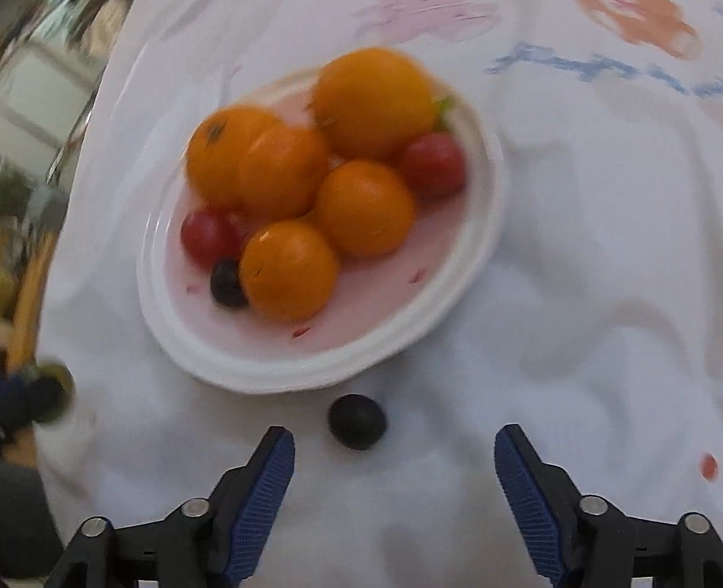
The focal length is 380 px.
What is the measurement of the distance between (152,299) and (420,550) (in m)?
0.173

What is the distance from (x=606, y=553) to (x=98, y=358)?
10.61 inches

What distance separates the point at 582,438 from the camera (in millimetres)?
112

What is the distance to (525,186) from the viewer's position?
0.153 meters

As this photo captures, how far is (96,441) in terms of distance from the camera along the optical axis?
180 millimetres

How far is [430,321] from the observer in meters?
0.131

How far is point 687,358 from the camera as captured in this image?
106 millimetres

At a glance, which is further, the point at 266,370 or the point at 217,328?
the point at 217,328

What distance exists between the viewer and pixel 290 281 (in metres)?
0.149

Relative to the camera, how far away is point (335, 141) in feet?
0.539

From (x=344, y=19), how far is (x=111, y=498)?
0.368 m

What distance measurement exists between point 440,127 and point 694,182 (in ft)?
0.432

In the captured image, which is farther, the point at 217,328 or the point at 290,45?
the point at 290,45

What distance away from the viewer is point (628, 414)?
109mm

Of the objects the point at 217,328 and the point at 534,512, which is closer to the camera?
the point at 534,512

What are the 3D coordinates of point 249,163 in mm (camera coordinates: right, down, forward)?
(-49, -57, 152)

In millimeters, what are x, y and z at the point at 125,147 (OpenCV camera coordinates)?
(-200, -127, 257)
